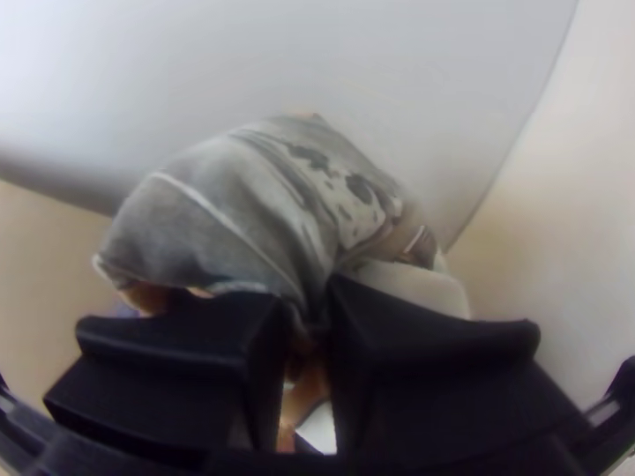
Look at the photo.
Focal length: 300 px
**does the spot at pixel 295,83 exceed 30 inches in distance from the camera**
No.

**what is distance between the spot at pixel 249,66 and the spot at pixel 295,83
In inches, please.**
Close to 3.0 inches.

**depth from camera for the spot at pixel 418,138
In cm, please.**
Estimated at 50.2 centimetres.

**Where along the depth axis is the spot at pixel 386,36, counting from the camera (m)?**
About 0.377 metres.

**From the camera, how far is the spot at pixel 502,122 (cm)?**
That's 48.3 centimetres.

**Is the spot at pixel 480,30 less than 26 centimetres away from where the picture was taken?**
No.

